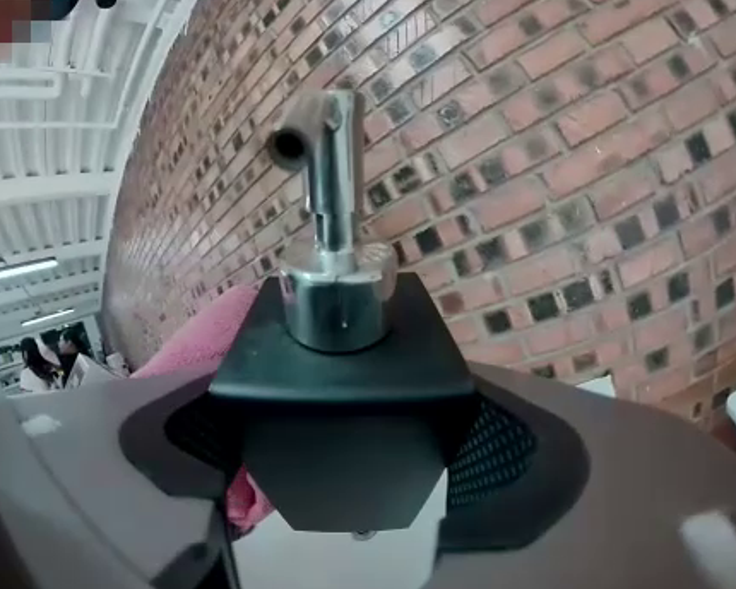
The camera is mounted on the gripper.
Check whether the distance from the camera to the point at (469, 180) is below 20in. yes
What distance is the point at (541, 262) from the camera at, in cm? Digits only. 38.4
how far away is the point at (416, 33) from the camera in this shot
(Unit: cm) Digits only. 31.6
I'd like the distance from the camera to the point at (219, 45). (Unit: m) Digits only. 0.524
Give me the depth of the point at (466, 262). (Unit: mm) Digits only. 445
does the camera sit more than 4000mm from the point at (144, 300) no
